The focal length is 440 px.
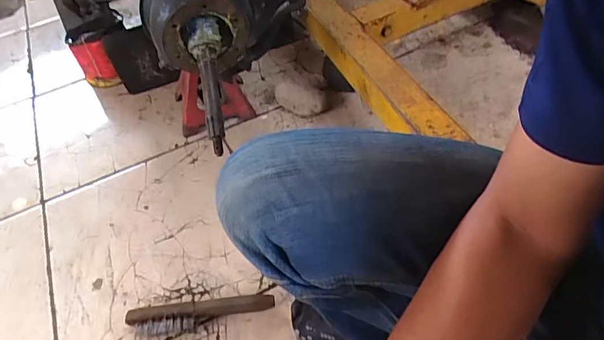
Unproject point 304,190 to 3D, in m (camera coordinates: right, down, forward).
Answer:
(0.001, 0.015, 0.317)

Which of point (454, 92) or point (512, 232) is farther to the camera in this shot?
point (454, 92)

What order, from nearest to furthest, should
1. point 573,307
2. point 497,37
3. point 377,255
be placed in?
point 377,255, point 573,307, point 497,37

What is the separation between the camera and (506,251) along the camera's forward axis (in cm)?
30.6

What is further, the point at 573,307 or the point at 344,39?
the point at 344,39

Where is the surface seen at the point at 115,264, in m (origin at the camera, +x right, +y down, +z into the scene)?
(-0.341, 0.171, 0.790)

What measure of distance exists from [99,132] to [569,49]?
3.184 feet

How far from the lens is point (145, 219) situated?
0.851 meters

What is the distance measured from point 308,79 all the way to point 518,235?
823 millimetres

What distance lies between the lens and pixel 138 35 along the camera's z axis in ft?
3.285

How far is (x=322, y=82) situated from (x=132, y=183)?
1.642 ft

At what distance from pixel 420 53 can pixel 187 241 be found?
28.39 inches

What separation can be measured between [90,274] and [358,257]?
62.6cm

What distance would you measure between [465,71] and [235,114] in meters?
0.544

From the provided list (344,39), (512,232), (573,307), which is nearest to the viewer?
(512,232)

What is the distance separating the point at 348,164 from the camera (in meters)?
0.329

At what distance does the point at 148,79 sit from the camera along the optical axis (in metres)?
1.073

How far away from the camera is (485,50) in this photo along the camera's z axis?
1.067 metres

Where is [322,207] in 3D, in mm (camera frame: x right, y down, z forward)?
(15, 27, 319)

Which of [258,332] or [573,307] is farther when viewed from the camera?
[258,332]

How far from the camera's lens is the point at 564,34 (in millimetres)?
239

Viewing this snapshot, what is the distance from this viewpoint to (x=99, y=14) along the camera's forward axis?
99.0cm

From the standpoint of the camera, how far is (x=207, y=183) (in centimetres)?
89.4
